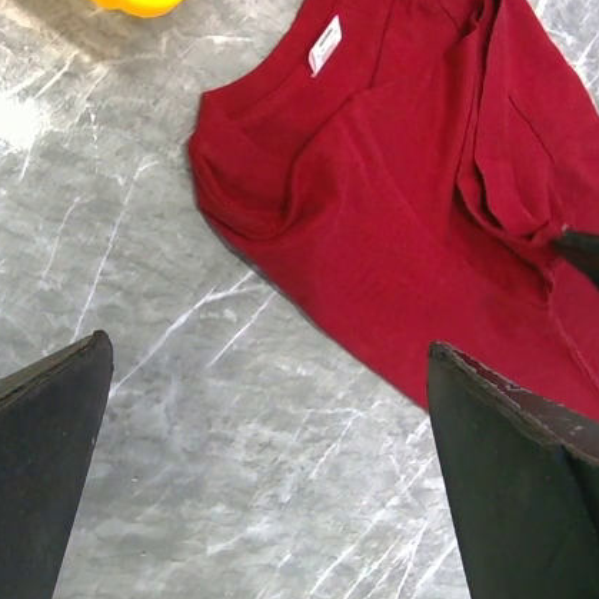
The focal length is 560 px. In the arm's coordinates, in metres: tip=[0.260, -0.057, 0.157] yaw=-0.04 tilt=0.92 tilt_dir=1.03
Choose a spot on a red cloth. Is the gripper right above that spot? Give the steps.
Red cloth: at (401, 185)
Where the gripper would land: (118, 290)
Offset right in the picture ≈ 0.173 m
Offset up in the picture ≈ 0.058 m
Picture right, in the arm's axes = (cos(yaw), sin(yaw)) = (cos(-0.04), sin(-0.04)) = (0.999, -0.040)
Picture up, in the arm's axes = (-sin(yaw), cos(yaw)) = (0.040, 0.999)
Move = offset right * picture right + offset up * picture up = 0.173 * (0.999, -0.040) + 0.058 * (0.040, 0.999) = (0.175, 0.051) m
Target = tip + move = (0.260, -0.057) + (0.175, 0.051) = (0.435, -0.006) m
Distance to move = sqrt(0.175^2 + 0.051^2) = 0.182 m
Lined up (within 0.02 m)? 0.182 >= 0.02, so no
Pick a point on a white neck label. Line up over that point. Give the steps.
White neck label: at (330, 37)
Where the gripper would land: (118, 290)
Offset right in the picture ≈ 0.114 m
Offset up in the picture ≈ 0.135 m
Picture right, in the arm's axes = (cos(yaw), sin(yaw)) = (cos(-0.04), sin(-0.04)) = (0.999, -0.040)
Picture up, in the arm's axes = (-sin(yaw), cos(yaw)) = (0.040, 0.999)
Move = offset right * picture right + offset up * picture up = 0.114 * (0.999, -0.040) + 0.135 * (0.040, 0.999) = (0.119, 0.130) m
Target = tip + move = (0.260, -0.057) + (0.119, 0.130) = (0.379, 0.073) m
Distance to move = sqrt(0.119^2 + 0.130^2) = 0.176 m
Already lined up (within 0.02 m)? 0.176 >= 0.02, so no
